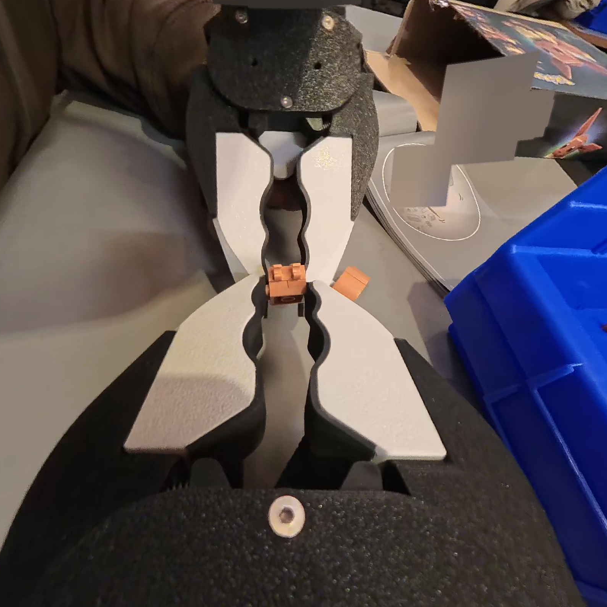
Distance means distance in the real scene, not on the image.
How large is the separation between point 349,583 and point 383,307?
7.39 inches

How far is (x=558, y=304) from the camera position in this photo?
0.145 meters

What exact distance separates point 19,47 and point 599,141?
60.3cm

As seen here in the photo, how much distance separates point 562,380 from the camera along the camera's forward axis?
5.28 inches

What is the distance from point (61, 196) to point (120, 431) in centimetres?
21.4

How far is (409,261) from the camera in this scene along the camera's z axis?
0.831 feet

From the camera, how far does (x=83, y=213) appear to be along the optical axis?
200 millimetres

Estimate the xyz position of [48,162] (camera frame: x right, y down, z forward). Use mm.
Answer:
(-188, -104, 215)

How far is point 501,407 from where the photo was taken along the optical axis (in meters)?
0.161

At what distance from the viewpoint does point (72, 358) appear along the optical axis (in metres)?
0.151

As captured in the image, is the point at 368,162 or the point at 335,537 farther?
the point at 368,162

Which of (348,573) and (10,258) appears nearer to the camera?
(348,573)

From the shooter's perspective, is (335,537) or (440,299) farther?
(440,299)

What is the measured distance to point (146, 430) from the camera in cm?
6.5

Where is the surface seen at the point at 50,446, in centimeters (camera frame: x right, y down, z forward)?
(-11.3, 6.4, 13.1)

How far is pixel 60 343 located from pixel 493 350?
0.226 metres

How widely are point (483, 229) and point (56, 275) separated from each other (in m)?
0.341

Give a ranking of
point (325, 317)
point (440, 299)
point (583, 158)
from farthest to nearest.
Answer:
point (583, 158)
point (440, 299)
point (325, 317)

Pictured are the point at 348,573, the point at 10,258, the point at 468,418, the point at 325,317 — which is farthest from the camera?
the point at 10,258

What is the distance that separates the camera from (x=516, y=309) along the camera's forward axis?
154 mm

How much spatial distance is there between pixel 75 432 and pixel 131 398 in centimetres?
1.2

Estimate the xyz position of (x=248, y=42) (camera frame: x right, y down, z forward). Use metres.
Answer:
(-0.026, -0.121, 0.141)

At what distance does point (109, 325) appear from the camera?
165mm
